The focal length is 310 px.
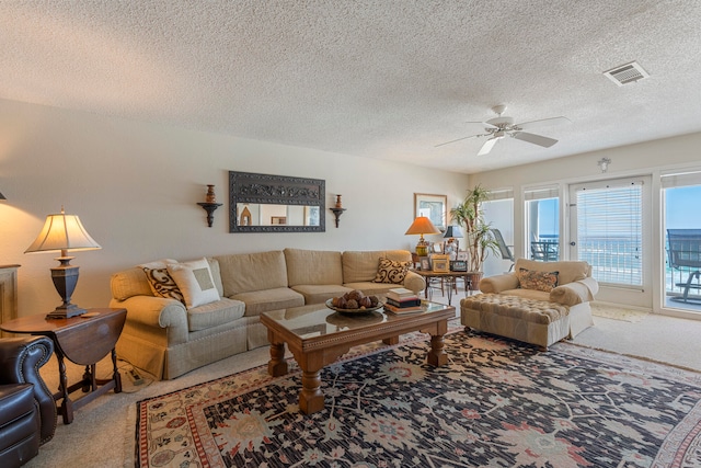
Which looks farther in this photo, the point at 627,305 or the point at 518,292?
the point at 627,305

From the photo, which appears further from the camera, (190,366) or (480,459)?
(190,366)

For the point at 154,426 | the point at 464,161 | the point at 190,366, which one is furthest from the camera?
the point at 464,161

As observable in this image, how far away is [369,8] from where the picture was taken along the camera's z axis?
5.75 feet

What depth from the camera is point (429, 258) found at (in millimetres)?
4293

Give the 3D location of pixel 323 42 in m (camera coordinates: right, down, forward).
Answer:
(-0.18, -1.27, 2.07)

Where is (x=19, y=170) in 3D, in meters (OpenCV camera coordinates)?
(-3.09, -0.59, 2.92)

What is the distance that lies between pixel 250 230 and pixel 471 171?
4.68 m

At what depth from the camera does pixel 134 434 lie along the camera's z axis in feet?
5.91

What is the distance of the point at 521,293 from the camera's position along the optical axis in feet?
12.3

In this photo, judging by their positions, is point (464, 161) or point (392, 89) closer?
point (392, 89)

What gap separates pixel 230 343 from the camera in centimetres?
293

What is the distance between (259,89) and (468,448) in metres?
3.00

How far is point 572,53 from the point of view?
221 cm

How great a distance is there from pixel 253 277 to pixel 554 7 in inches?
141

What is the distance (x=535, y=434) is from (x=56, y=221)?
3368mm

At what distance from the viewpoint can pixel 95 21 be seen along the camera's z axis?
72.4 inches

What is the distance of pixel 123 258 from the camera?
339 cm

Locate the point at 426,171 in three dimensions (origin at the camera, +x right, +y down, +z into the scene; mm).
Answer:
(1481, -1214, 6102)

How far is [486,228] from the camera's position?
6164 millimetres

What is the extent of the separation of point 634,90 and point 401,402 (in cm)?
335

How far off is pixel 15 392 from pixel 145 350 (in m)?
1.21

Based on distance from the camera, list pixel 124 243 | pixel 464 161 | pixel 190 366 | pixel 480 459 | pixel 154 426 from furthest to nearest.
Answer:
pixel 464 161
pixel 124 243
pixel 190 366
pixel 154 426
pixel 480 459
